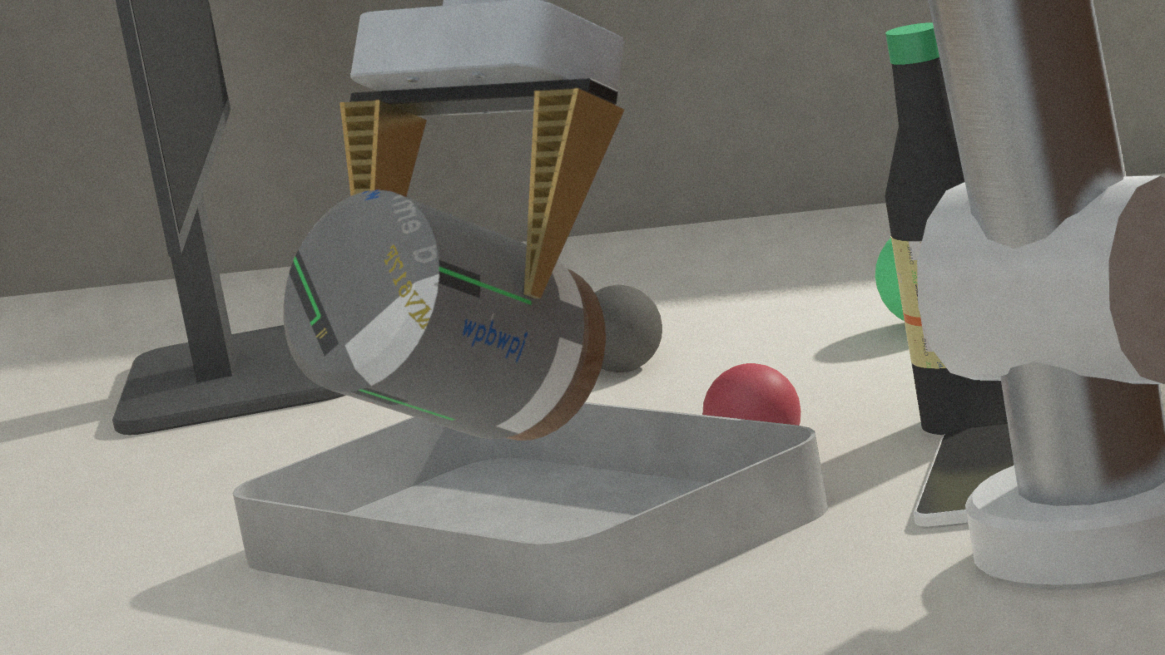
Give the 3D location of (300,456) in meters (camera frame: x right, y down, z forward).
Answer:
(-0.178, 0.082, 2.234)

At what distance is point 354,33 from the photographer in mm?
2760

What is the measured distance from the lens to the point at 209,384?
7.974ft

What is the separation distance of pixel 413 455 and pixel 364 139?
69.5 cm

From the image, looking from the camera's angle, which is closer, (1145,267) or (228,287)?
(1145,267)

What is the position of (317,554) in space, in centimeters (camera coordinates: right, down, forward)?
(-14.6, 12.5, 195.2)

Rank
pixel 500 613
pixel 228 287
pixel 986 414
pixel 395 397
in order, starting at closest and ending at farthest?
pixel 395 397
pixel 500 613
pixel 986 414
pixel 228 287

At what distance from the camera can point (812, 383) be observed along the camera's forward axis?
2187 millimetres

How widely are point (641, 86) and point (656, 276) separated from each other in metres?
0.204

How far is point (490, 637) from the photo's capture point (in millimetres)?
1806

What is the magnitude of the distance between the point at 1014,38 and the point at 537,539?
44.5 cm

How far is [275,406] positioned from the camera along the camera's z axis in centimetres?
236.4

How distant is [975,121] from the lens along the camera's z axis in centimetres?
169.4

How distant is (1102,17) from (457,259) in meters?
1.328

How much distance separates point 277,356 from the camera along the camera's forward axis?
8.132 feet

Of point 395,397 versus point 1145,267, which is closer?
point 395,397

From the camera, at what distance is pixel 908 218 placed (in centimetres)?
199.4
